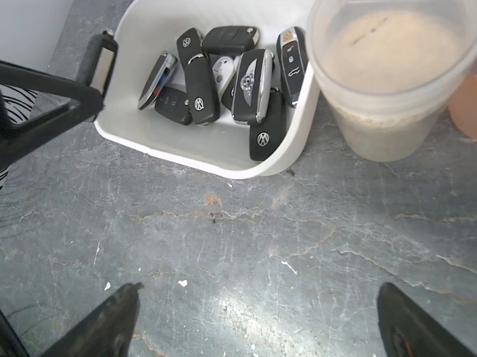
Question: Tell me how far into the scene the black car key seen at (267, 134) sits, measured from the camera. Give it in cm. A rough figure will do. Write numbers in words.
Answer: twenty-two centimetres

Question: How much approach distance remains between the fingertips and the badge-up car key seen at (252, 80)? Give it in cm. A rough figure will do. Write numbers in words.
Answer: seventeen centimetres

Question: What vertical offset, in the gripper frame, lies between the badge-up car key seen at (252, 80) and the gripper's approach axis? Give it in cm. A rough figure will do. Write numbers in words.
Answer: four centimetres up

